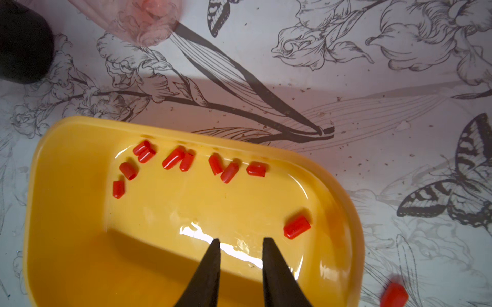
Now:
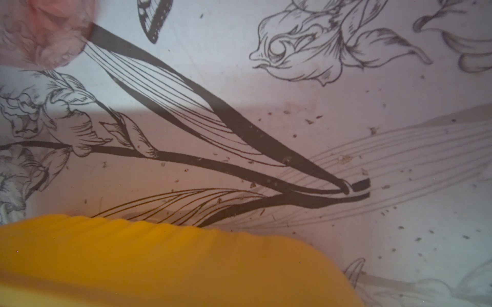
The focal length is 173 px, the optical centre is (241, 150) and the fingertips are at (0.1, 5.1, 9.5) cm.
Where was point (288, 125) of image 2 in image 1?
[290, 92]
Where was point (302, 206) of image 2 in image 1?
[293, 141]
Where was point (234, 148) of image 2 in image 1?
[256, 104]
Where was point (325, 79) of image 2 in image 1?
[314, 67]
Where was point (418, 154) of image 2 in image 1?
[363, 114]
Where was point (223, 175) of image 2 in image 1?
[247, 120]
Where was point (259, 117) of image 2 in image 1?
[273, 86]
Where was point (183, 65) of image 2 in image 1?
[230, 52]
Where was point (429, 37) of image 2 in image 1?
[373, 48]
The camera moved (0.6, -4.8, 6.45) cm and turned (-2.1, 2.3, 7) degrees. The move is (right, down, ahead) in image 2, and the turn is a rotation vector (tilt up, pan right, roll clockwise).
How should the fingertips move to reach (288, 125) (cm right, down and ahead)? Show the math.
Match in image 1: (290, 92)
Lens distortion: small, but non-square pixels can throw off triangulation
Depth ≈ 9.4 cm
Right of the camera = (x − centre x) × depth ÷ focal length = (288 − 241) × 9.4 ÷ 173 = 2.6 cm
Down from the camera = (y − centre y) × depth ÷ focal length = (125 − 150) × 9.4 ÷ 173 = -1.4 cm
From the fingertips = (right, down, depth) − fingertips = (2.6, -1.4, 9.4) − (0.1, 5.1, 9.5) = (2.5, -6.5, -0.1) cm
If I closed now, would that point be between the fingertips? no
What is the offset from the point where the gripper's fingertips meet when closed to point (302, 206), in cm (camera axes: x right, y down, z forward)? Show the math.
Match in image 1: (293, 141)
Lens distortion: small
Corrected for the turn = (293, 141) rotated by (2.1, -2.3, -7) degrees = (284, 129)
Disparity in y = 129 − 206 = -77 px
Pixels from centre = 129 − 150 = -21 px
Depth = (focal length × move down − pixels from centre × move ahead) ÷ disparity = (173 × (-4.8) − (-21) × 6.45) ÷ (-77) = (-830.4 − (-135.45)) ÷ (-77) = -694.95 ÷ (-77) = 9.0 cm
Right of the camera = (x − centre x) × depth ÷ focal length = (302 − 241) × 9.0 ÷ 173 = 3.2 cm
Down from the camera = (y − centre y) × depth ÷ focal length = (206 − 150) × 9.0 ÷ 173 = 2.9 cm
From the fingertips = (right, down, depth) − fingertips = (3.2, 2.9, 9.0) − (0.1, 5.1, 9.5) = (3.1, -2.2, -0.5) cm
If I closed now, would that point be between the fingertips? no
